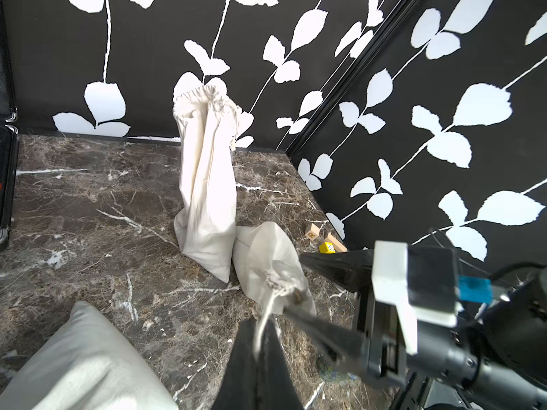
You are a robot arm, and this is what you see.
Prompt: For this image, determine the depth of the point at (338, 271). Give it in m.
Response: 0.272

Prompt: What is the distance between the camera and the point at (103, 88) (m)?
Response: 0.432

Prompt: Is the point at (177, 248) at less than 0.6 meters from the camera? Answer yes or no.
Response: yes

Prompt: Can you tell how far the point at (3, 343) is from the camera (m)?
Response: 0.246

